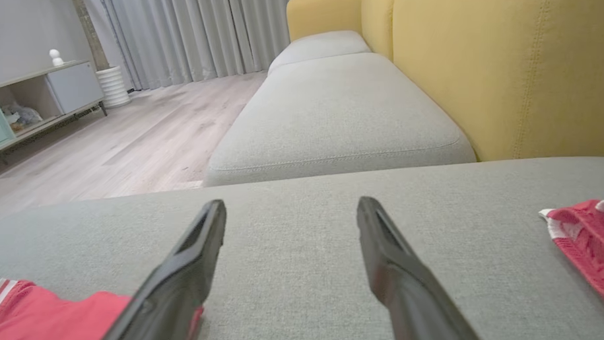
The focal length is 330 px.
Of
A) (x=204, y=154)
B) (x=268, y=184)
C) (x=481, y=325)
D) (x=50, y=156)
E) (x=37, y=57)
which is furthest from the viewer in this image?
(x=37, y=57)

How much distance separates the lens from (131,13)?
11.389ft

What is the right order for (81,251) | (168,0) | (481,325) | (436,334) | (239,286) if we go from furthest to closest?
(168,0) → (81,251) → (239,286) → (481,325) → (436,334)

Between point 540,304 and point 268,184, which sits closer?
point 540,304

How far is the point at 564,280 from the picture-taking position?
255 mm

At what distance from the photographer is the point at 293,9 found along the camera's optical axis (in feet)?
9.364

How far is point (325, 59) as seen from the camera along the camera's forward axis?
1444 mm

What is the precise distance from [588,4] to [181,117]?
234.0cm

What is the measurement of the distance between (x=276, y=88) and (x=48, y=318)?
935 millimetres

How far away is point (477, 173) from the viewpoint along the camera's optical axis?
427 mm

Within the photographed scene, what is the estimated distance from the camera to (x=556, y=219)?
0.284 metres

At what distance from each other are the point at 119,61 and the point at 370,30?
2.966m

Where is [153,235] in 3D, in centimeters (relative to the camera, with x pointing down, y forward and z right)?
(8.0, 38.8, -18.2)

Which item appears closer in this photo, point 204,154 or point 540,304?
point 540,304

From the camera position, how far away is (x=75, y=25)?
2980 mm

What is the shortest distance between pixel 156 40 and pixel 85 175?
8.146 feet

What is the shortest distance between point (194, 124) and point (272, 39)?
1814mm

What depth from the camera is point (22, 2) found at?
8.032ft

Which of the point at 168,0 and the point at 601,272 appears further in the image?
the point at 168,0

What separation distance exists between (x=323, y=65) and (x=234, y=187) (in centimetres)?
96.7

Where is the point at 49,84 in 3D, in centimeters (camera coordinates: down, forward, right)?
(-62.9, 228.0, -184.5)

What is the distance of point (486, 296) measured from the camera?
0.250 metres

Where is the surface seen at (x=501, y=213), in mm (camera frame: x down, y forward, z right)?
(45, 339, 204)
